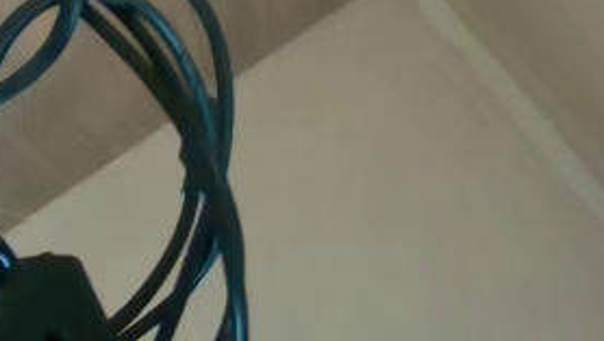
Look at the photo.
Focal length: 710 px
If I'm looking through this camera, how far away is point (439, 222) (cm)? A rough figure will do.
71cm.

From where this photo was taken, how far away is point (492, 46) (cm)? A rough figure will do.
76cm.

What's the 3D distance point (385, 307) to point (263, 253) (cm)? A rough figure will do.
13cm.

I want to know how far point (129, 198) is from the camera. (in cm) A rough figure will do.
73cm.

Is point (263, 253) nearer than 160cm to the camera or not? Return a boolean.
True

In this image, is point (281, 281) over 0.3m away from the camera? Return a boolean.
True

